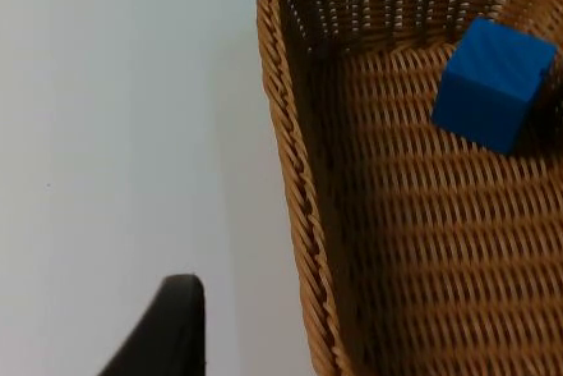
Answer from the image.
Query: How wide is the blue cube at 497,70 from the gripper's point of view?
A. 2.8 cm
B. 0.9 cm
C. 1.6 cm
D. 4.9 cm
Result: D
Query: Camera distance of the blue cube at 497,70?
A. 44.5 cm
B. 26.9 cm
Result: A
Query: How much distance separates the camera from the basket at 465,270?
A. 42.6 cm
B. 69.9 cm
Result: A
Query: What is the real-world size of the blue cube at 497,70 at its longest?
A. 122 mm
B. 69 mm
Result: B
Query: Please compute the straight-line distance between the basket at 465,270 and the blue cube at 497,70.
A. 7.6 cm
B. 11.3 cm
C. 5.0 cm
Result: B
